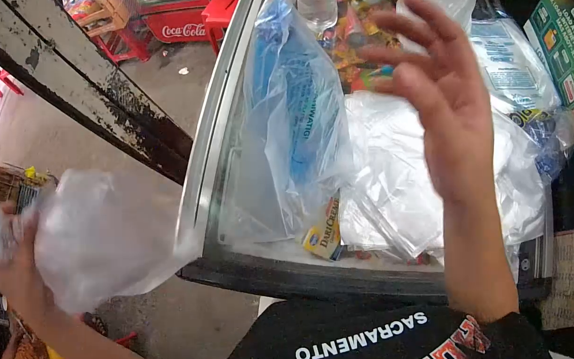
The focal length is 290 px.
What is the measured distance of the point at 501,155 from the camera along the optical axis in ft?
1.233

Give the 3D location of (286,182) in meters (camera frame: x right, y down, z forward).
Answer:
(-0.001, 0.002, 0.276)

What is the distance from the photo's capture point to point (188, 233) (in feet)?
1.442

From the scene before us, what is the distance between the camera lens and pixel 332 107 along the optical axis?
0.892ft

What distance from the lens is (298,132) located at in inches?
10.34

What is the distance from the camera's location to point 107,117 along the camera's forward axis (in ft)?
1.207

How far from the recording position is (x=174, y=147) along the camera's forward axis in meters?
0.549

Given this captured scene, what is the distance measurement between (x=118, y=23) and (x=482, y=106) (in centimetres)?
187.4

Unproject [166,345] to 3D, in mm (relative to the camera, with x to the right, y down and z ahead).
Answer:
(-619, 836, 1197)

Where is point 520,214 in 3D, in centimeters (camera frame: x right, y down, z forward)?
(37.1, 5.7, 34.7)

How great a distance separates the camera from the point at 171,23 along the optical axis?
1508 mm

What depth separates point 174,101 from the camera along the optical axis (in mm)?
1677

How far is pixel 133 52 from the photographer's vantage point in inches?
74.91
